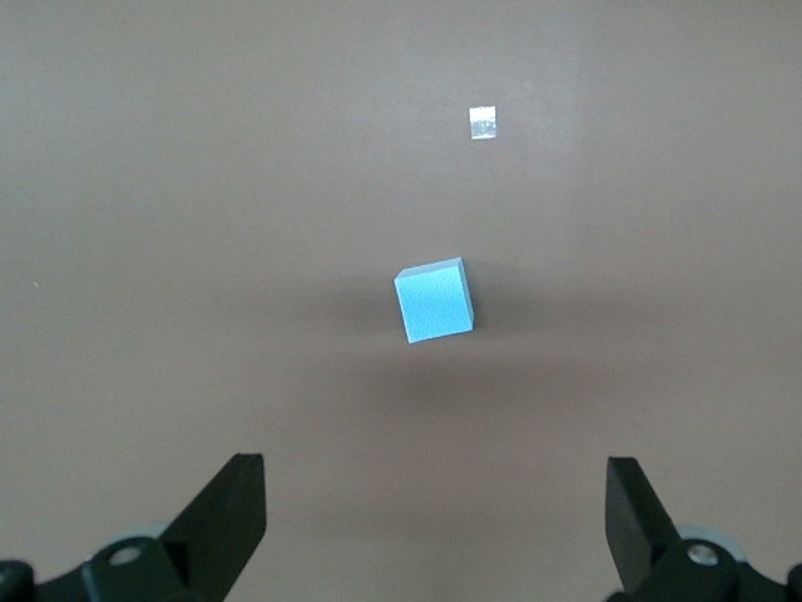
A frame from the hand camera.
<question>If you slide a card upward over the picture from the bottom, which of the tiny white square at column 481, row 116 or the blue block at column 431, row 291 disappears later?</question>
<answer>The tiny white square</answer>
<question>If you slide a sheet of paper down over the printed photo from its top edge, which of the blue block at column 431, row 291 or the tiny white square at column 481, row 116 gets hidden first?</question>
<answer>The tiny white square</answer>
